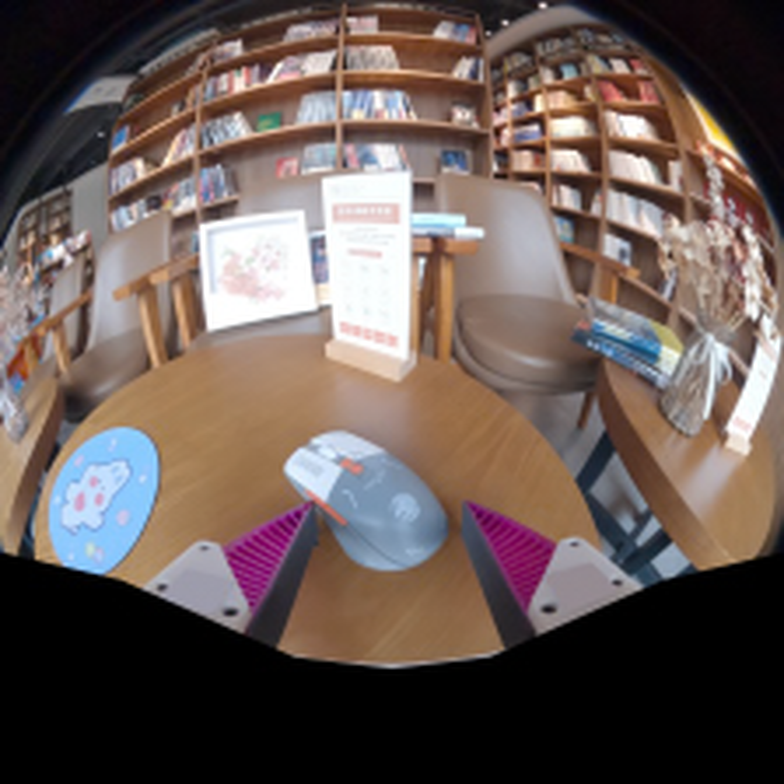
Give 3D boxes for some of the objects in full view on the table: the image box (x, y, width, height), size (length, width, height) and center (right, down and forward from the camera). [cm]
1. gray computer mouse: [284, 430, 164, 140]; [11.8, 6.1, 3.4]; [-1.9, 7.0, 19.5] cm

